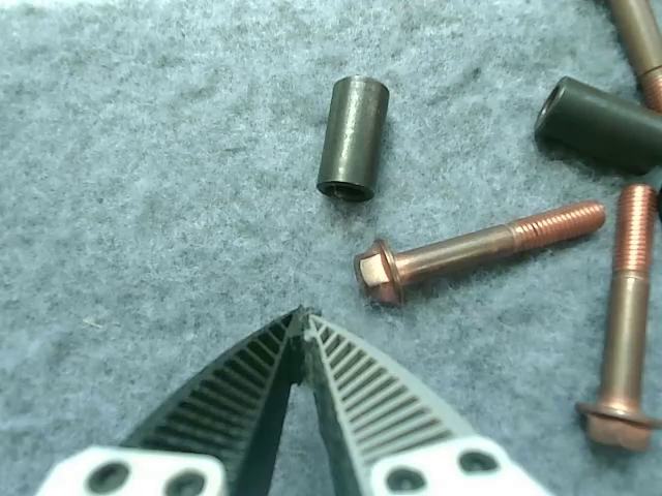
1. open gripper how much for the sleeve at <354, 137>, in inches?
0.7in.
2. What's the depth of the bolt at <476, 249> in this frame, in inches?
5.2in.
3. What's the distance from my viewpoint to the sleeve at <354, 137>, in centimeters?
13.6cm.
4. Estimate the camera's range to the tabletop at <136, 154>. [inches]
6.1in.
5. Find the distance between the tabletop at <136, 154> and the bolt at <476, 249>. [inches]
4.4in.
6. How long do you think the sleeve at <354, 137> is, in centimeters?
3.7cm.
